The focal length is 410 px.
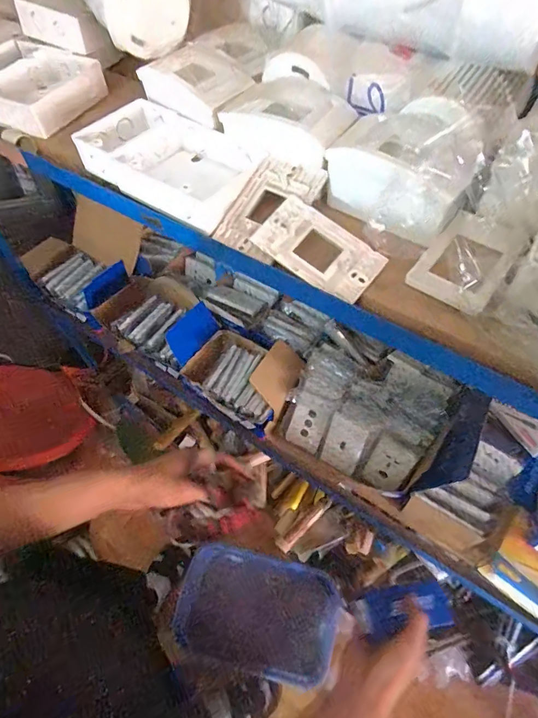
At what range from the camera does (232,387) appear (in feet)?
2.78

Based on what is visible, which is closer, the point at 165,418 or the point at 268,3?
the point at 268,3

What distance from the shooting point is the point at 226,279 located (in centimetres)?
97.4

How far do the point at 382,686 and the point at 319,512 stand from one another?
740 millimetres

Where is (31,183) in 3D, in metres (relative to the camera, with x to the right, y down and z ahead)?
(-0.646, -0.477, 1.112)

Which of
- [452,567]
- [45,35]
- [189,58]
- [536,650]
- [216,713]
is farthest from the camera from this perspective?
[216,713]

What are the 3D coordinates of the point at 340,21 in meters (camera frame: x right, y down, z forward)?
(0.070, -0.333, 0.404)

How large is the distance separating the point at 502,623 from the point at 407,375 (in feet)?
2.41

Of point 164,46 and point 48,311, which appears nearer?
point 164,46

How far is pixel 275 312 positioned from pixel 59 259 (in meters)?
0.60

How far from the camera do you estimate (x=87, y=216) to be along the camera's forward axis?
104.5cm

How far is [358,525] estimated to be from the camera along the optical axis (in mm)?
1178

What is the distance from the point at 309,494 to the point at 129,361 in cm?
68.5

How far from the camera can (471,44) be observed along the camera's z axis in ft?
1.15

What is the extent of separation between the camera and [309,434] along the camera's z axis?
0.82 m

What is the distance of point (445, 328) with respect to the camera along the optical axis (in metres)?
0.35

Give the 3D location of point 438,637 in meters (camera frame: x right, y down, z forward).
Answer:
(0.441, 0.725, 1.065)

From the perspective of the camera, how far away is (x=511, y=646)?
1008 mm

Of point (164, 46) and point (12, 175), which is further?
point (12, 175)

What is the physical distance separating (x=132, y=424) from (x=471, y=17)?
4.472 feet

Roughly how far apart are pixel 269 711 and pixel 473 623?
23.72 inches

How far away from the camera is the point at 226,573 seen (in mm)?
1323

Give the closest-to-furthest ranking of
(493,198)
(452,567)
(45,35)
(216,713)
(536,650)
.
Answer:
(493,198) < (45,35) < (452,567) < (536,650) < (216,713)
